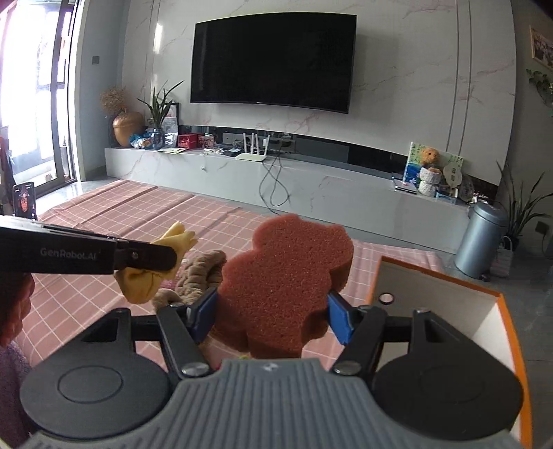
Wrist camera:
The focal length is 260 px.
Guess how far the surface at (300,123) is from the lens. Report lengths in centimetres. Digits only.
165.3
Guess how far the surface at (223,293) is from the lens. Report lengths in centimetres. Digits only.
13.7
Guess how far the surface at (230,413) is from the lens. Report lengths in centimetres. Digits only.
4.9
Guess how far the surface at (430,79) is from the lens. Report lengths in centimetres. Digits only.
117.6
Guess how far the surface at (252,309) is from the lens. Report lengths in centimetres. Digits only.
13.1
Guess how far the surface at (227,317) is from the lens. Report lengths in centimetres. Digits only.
12.9
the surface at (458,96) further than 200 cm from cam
no
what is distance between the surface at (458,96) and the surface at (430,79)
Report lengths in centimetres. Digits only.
21.5
